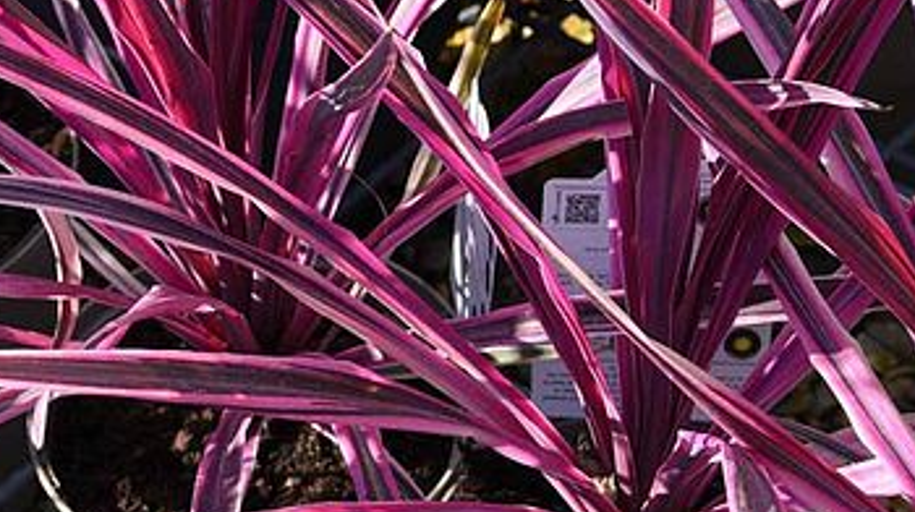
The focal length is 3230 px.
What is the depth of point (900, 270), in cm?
102.8
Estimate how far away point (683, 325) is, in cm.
110.3
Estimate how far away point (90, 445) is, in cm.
125.4
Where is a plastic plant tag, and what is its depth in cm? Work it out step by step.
Location: (594, 259)
Edges: (545, 184), (730, 385)
Span in the image = sqrt((730 - 545)^2 + (385 - 184)^2) = 273 px
Actual span: about 10.5 cm
Depth = focal length * actual span / span in the image = 3230 * 10.5 / 273 = 124.2 cm
